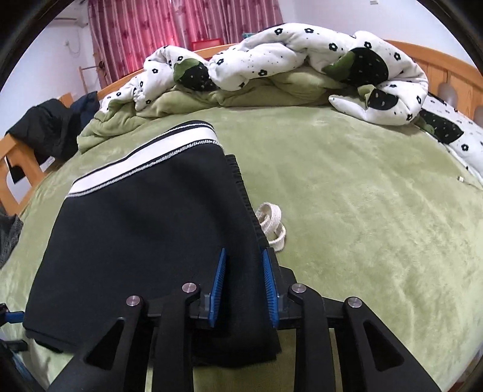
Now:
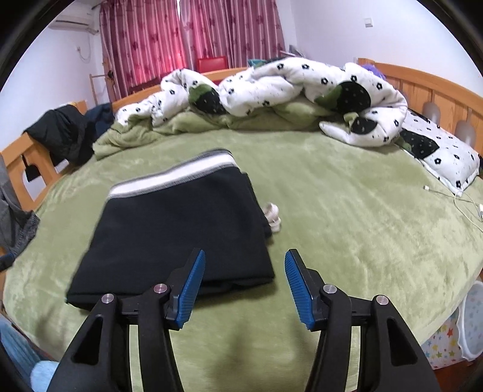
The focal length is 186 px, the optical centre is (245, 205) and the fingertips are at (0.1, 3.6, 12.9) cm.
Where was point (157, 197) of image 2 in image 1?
[113, 192]
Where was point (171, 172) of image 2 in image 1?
[131, 156]
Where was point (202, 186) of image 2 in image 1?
[168, 173]
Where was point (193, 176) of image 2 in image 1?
[156, 160]
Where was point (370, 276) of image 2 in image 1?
[417, 320]
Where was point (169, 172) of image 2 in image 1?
[129, 158]
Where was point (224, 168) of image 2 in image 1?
[198, 145]
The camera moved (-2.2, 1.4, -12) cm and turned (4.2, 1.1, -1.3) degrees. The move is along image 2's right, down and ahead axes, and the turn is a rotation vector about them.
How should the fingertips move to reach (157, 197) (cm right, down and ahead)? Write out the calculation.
Same point in image 1: (113, 192)
Lens distortion: too large to triangulate
Depth by eye ≈ 30.1 cm
Right of the camera ≈ -15.5 cm
Down from the camera ≈ -1.4 cm
From the fingertips = (right, down, depth) − fingertips = (-15.5, -1.4, 30.1) − (0.1, 3.6, 12.9) = (-15.6, -5.0, 17.2) cm
Between the fingers? no
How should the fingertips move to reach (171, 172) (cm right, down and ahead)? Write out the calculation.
Same point in image 1: (131, 156)
Lens distortion: too large to triangulate
Depth by eye ≈ 32.9 cm
Right of the camera ≈ -14.0 cm
Down from the camera ≈ -6.3 cm
From the fingertips = (right, down, depth) − fingertips = (-14.0, -6.3, 32.9) − (0.1, 3.6, 12.9) = (-14.1, -9.9, 20.0) cm
Between the fingers? no
